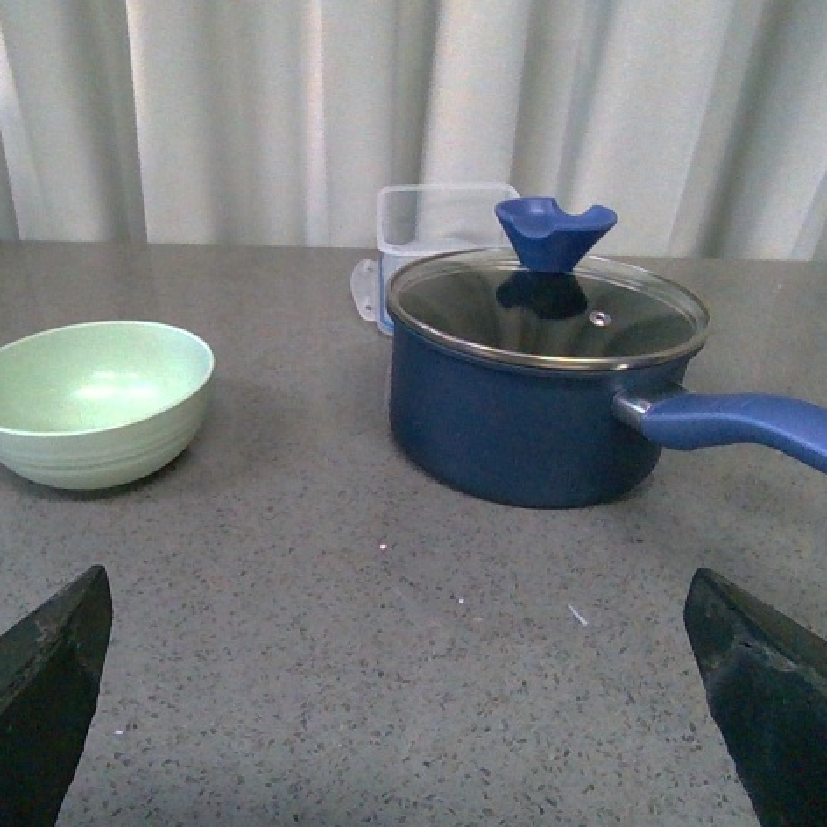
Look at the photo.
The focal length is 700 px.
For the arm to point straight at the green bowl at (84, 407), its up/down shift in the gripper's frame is 5.5 inches down.
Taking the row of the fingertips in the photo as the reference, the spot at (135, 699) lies below it.
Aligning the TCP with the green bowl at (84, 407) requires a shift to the left.
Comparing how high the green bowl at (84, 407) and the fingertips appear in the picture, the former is higher.
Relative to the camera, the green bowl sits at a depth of 17.3 inches.
